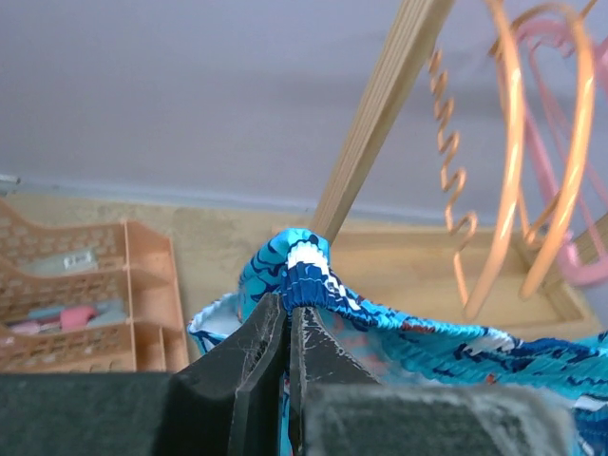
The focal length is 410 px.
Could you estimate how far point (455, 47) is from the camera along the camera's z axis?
0.588 metres

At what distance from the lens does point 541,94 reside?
2.155 feet

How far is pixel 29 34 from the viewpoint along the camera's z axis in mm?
533

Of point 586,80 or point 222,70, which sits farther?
point 222,70

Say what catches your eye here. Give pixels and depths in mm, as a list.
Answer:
- elastic [306, 271]: 135 mm

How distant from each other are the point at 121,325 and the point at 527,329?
0.639 m

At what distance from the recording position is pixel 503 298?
2.539 feet

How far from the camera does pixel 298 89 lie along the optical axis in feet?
2.047

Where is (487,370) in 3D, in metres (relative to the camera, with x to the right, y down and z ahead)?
(0.077, 0.060, 0.168)

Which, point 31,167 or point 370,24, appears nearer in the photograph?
point 370,24

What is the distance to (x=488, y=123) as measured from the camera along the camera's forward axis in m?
0.711

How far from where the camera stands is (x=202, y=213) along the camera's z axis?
748mm

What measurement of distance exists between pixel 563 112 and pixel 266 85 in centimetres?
51.5

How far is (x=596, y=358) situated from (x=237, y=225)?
62.9 centimetres

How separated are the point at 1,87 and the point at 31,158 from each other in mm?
133

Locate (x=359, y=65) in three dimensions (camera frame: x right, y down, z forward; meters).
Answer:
(0.082, -0.238, 0.597)

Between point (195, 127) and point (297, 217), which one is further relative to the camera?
point (297, 217)

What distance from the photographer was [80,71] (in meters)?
0.578
